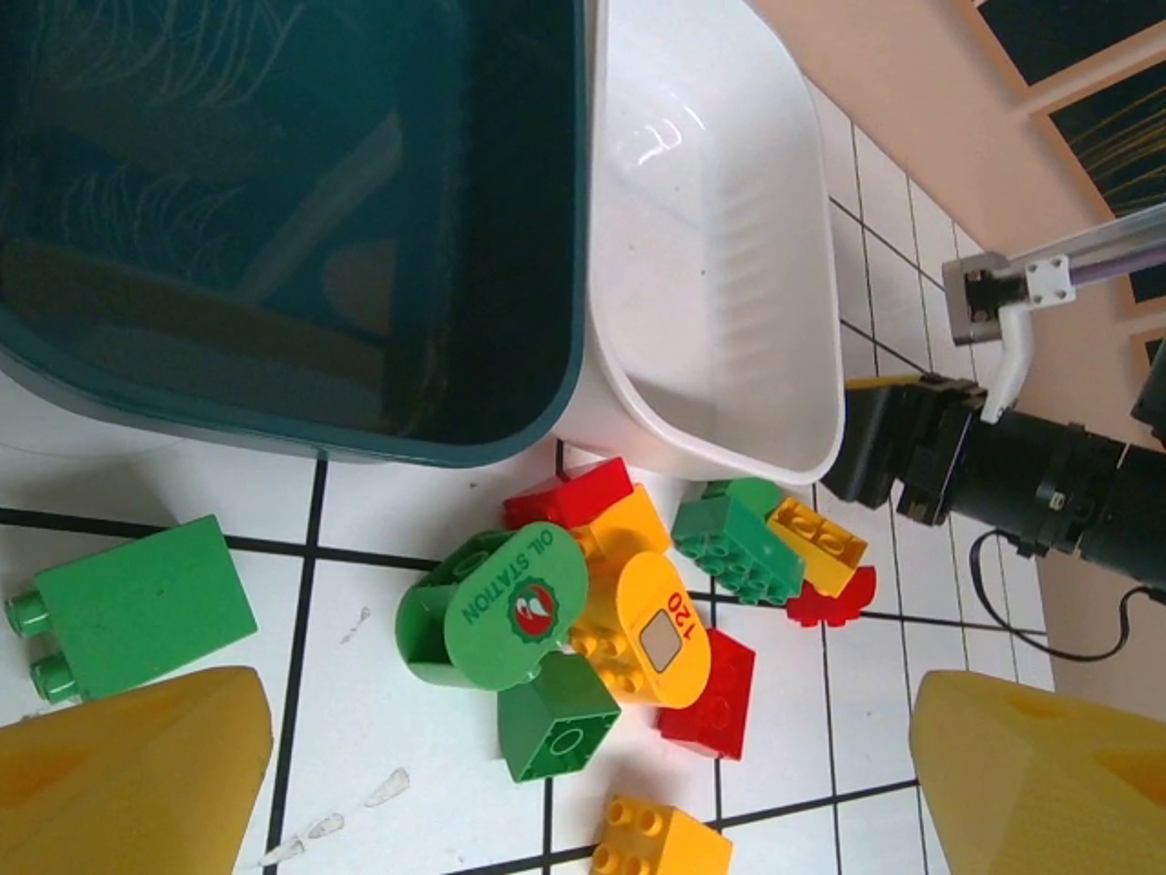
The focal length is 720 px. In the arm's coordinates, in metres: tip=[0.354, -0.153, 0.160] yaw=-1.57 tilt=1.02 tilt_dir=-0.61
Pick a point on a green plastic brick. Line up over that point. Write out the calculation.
Green plastic brick: pixel (135, 602)
Where the gripper would land: (215, 686)
Offset right in the picture ≈ -0.030 m
Offset up in the picture ≈ 0.019 m
Picture right, in the arm's axes = (cos(yaw), sin(yaw)) = (cos(-1.57), sin(-1.57)) = (0.001, -1.000)
Picture up, in the arm's axes = (-sin(yaw), cos(yaw)) = (1.000, 0.001)
Move = offset right * picture right + offset up * picture up = -0.030 * (0.001, -1.000) + 0.019 * (1.000, 0.001) = (0.019, 0.030) m
Goal = tip + move = (0.354, -0.153) + (0.019, 0.030) = (0.373, -0.123) m
Length of the move = sqrt(0.019^2 + 0.030^2) = 0.036 m
Lined up to begin with (within 0.02 m)? 0.036 >= 0.02, so no
